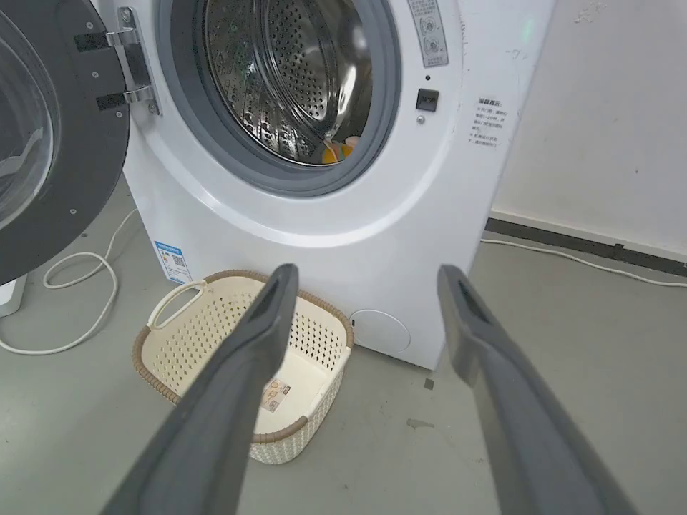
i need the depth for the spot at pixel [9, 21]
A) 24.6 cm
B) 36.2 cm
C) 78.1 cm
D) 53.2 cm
B
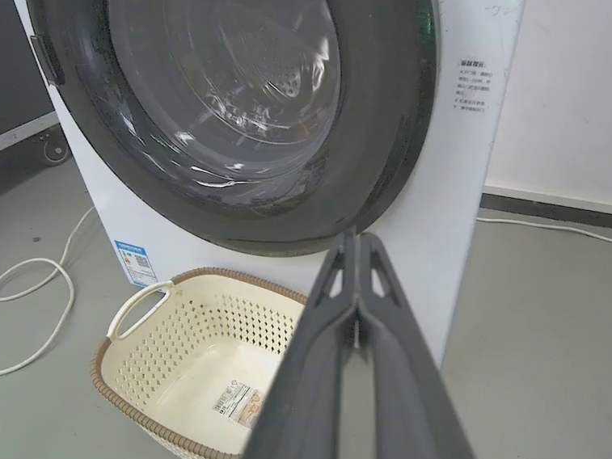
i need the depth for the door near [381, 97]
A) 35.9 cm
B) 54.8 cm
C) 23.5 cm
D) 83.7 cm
A
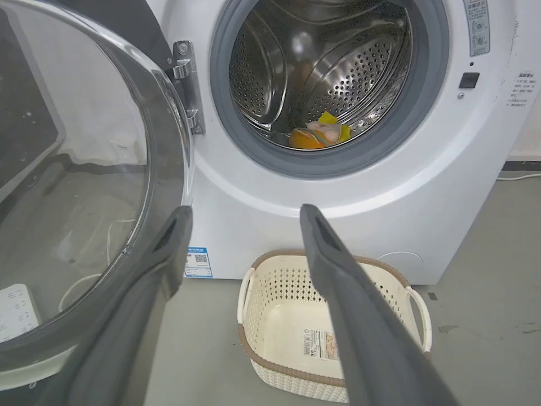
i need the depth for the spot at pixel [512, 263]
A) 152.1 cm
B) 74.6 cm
B
